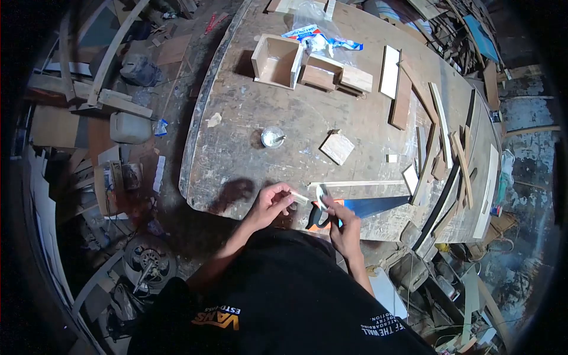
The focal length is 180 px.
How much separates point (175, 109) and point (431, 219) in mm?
2043

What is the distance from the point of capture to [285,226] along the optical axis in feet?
2.26

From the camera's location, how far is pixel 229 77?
1.996 ft

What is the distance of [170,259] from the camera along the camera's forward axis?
1319 mm

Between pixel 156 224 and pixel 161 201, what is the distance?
224 millimetres

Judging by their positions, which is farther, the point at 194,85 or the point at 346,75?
the point at 194,85

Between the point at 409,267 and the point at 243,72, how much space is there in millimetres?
1907

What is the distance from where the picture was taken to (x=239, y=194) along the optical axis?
66.4 cm

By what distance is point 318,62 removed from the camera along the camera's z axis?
0.58m

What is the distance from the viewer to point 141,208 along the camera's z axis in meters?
1.29

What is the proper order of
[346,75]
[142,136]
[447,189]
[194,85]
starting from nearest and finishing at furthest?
[346,75], [447,189], [142,136], [194,85]

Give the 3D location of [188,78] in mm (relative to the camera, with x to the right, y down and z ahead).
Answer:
(-882, -932, 1237)

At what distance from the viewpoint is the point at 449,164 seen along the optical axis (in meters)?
0.69

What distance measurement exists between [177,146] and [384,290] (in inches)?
88.34

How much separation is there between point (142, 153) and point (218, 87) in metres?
1.24

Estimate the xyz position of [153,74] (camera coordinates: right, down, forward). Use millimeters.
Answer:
(-1246, -1010, 1104)

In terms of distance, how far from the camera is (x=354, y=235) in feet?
1.24

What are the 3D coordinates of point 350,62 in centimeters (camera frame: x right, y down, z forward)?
(27.0, -52.6, 63.2)

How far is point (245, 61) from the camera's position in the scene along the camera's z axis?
59.7cm

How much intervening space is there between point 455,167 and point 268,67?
112.4 centimetres

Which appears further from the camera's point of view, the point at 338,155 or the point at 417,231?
the point at 417,231

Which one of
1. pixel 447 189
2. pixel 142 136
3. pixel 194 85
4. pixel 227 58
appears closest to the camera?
pixel 227 58
